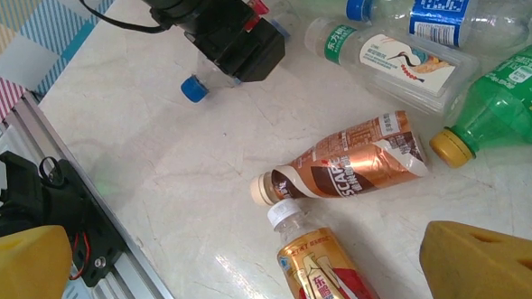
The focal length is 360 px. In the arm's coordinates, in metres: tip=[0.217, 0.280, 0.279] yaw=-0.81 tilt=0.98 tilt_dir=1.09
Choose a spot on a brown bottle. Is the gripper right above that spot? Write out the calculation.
Brown bottle: pixel (351, 158)
Where the gripper would land: (375, 265)
Offset right in the picture: about 0.002 m
Offset up in the picture: about 0.081 m
Picture right, in the arm's axes = (cos(yaw), sin(yaw)) = (cos(-0.81), sin(-0.81)) = (0.689, -0.724)
Picture up, in the arm's axes = (-sin(yaw), cos(yaw)) = (0.724, 0.689)
Move = offset right * picture right + offset up * picture up = 0.002 * (0.689, -0.724) + 0.081 * (0.724, 0.689) = (0.060, 0.054) m
Target = tip + move = (0.217, 0.280) + (0.060, 0.054) = (0.277, 0.334) m
Distance to move = sqrt(0.060^2 + 0.054^2) = 0.081 m
Lined up (within 0.02 m)? 0.081 >= 0.02, so no
